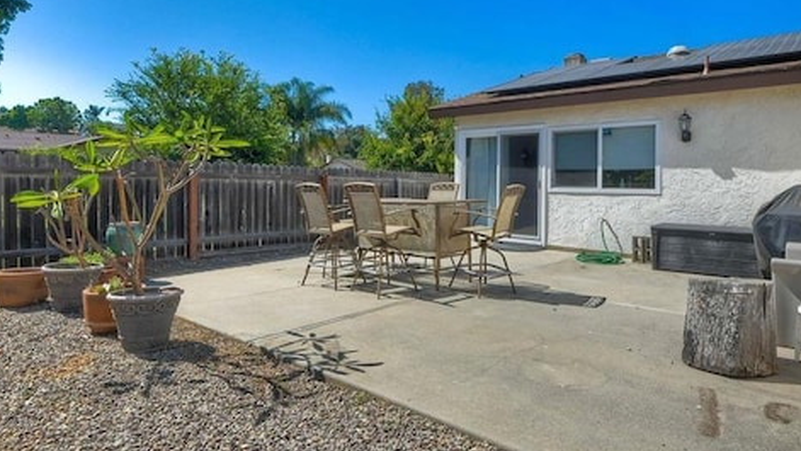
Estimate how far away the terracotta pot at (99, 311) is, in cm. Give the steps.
Opposite edges: (89, 288), (104, 335)
Physical size ≈ 39.8 cm
Apparent size = √((104 - 89)² + (335 - 288)²) = 49 px
Focal length ≈ 490 px
Depth = focal length × physical size / apparent size = 490 × 39.8 / 49 = 398.0 cm
